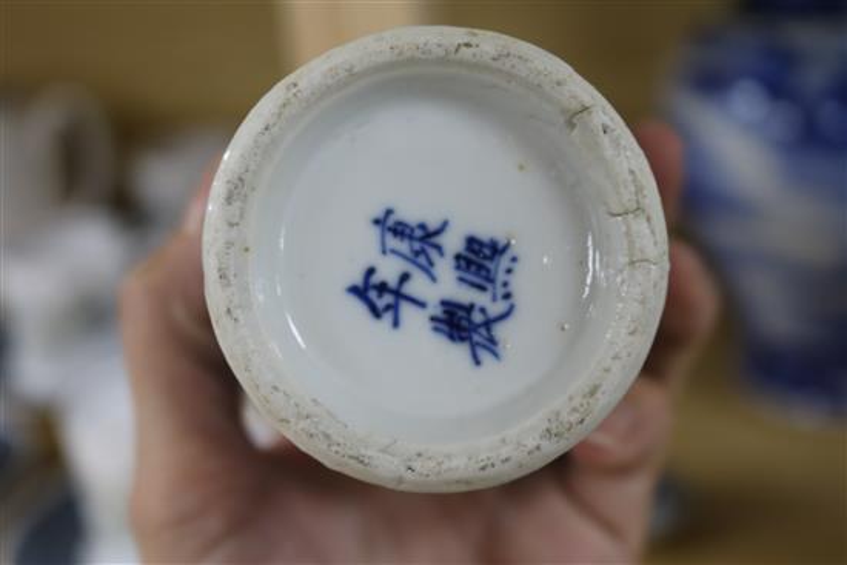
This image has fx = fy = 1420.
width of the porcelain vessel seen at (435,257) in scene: 7.5cm
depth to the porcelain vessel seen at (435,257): 23.2cm
